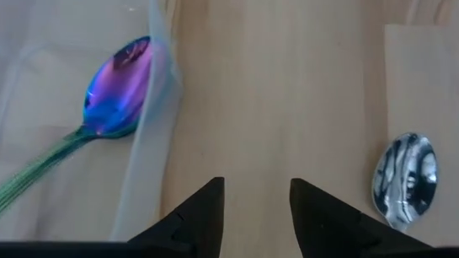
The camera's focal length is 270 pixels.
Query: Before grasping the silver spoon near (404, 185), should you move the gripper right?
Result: yes
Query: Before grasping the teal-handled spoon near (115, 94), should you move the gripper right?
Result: no
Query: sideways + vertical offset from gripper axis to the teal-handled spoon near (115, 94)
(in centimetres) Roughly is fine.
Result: 8 centimetres left, then 3 centimetres up
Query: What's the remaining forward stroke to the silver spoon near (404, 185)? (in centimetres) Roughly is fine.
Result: 3 centimetres
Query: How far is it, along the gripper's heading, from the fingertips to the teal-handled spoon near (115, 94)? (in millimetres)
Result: 57 millimetres
